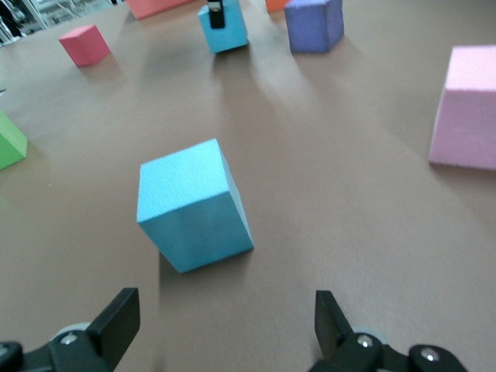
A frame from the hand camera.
To aim the arm at the purple cube at pixel [314, 21], jog it 9.7 centimetres right and 24.9 centimetres up.
From the viewpoint of this photo, the purple cube at pixel [314, 21] is 39.0 centimetres away.
